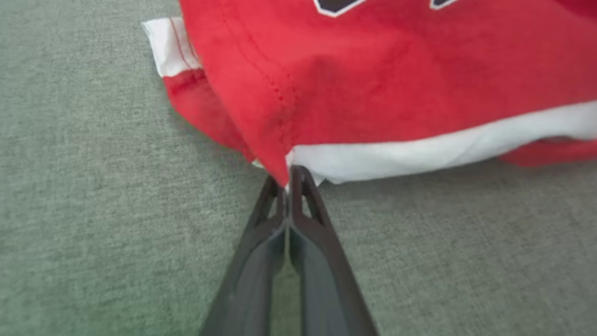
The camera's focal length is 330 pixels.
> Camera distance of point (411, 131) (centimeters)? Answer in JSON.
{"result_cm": 10.0}
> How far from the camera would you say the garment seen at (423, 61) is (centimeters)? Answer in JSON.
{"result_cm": 9.7}
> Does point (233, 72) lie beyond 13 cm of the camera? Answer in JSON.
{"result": false}
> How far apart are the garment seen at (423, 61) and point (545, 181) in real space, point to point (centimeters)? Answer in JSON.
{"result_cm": 7.9}
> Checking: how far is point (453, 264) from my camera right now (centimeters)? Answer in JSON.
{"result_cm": 10.7}
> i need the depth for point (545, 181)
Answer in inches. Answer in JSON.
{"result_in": 5.2}
